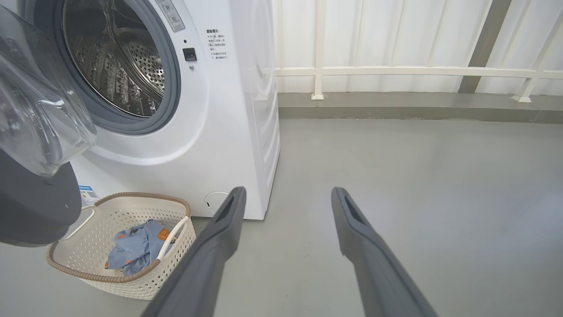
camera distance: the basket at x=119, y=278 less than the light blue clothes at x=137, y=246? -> Yes
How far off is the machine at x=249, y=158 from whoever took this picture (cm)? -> Around 48.4 centimeters
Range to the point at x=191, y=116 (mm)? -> Around 458 millimeters
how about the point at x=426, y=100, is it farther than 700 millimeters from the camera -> Yes
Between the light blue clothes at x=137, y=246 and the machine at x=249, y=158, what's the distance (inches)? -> Around 12.1 inches
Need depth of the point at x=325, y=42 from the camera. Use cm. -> Around 113.4 centimeters
